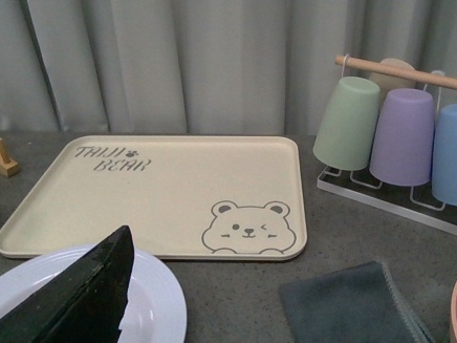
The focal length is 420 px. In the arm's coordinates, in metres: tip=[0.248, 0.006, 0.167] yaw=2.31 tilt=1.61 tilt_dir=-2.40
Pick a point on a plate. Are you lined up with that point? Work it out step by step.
Plate: pixel (153, 325)
Spot straight below the gripper: below the picture
Offset right in the picture ≈ -0.115 m
Offset up in the picture ≈ 0.184 m
Picture right, in the arm's axes = (cos(yaw), sin(yaw)) = (cos(2.31), sin(2.31)) = (-0.674, 0.739)
Picture up, in the arm's axes = (-sin(yaw), cos(yaw)) = (-0.739, -0.674)
Move = offset right × picture right + offset up × picture up = -0.115 × (-0.674, 0.739) + 0.184 × (-0.739, -0.674) = (-0.058, -0.209) m
Target = tip + move = (0.248, 0.006) + (-0.058, -0.209) = (0.190, -0.203) m
Length of the move = √((-0.058)² + (-0.209)²) = 0.217 m
Lined up (within 0.02 m)? 0.217 ≥ 0.02, so no
